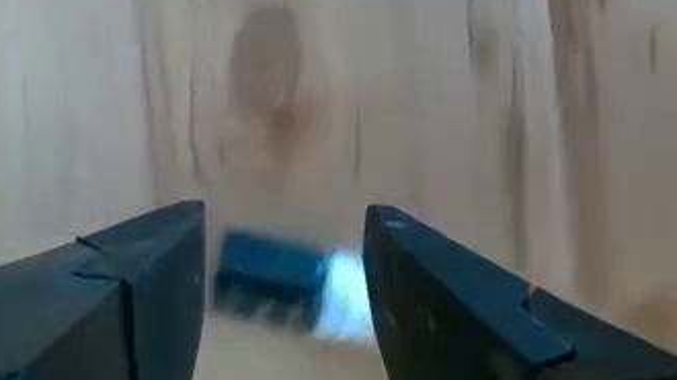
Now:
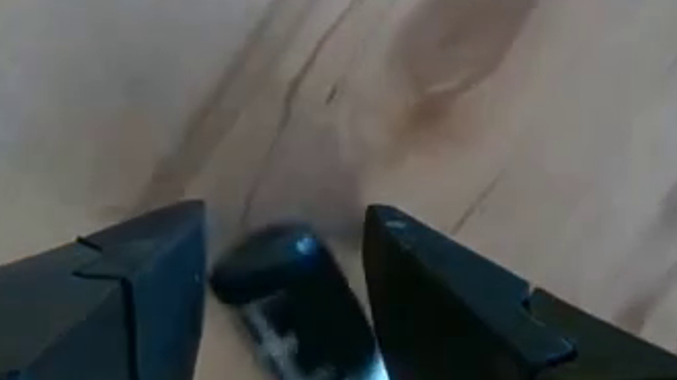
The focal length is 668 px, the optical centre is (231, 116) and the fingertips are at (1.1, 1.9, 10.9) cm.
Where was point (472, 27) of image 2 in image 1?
[269, 51]
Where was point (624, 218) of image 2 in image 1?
[456, 81]
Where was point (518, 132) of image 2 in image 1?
[348, 92]
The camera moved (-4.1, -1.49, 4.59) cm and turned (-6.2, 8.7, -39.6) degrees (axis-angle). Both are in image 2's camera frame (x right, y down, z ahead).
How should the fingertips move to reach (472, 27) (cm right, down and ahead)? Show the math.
Match in image 1: (269, 51)
Lens distortion: small
Corrected for the turn = (269, 51) rotated by (6.2, -8.7, 39.6) degrees = (233, -11)
Disparity in x = 233 − 472 = -239 px
Pixels from centre = 233 − 231 = 2 px
Depth = (focal length × move right − pixels from centre × move ahead) / disparity = (668 × (-4.1) − 2 × 4.59) / (-239) = (-2738.8 − 9.18) / (-239) = -2747.98 / (-239) = 11.5 cm
Right of the camera = (x − centre x) × depth / focal length = (472 − 231) × 11.5 / 668 = 4.1 cm
Down from the camera = (y − centre y) × depth / focal length = (27 − 116) × 11.5 / 668 = -1.5 cm
Offset = (right, down, depth) − fingertips = (4.1, -1.5, 11.5) − (1.1, 1.9, 10.9) = (3.0, -3.4, 0.6) cm
Between the fingers? no
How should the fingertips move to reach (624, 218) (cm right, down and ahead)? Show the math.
Match in image 1: (456, 81)
Lens distortion: small
Corrected for the turn = (456, 81) rotated by (6.2, -8.7, 39.6) degrees = (351, 130)
Disparity in x = 351 − 624 = -273 px
Pixels from centre = 351 − 231 = 120 px
Depth = (focal length × move right − pixels from centre × move ahead) / disparity = (668 × (-4.1) − 120 × 4.59) / (-273) = (-2738.8 − 550.8) / (-273) = -3289.6 / (-273) = 12.0 cm
Right of the camera = (x − centre x) × depth / focal length = (624 − 231) × 12.0 / 668 = 7.1 cm
Down from the camera = (y − centre y) × depth / focal length = (218 − 116) × 12.0 / 668 = 1.8 cm
Offset = (right, down, depth) − fingertips = (7.1, 1.8, 12.0) − (1.1, 1.9, 10.9) = (6.0, -0.1, 1.1) cm
Between the fingers? no
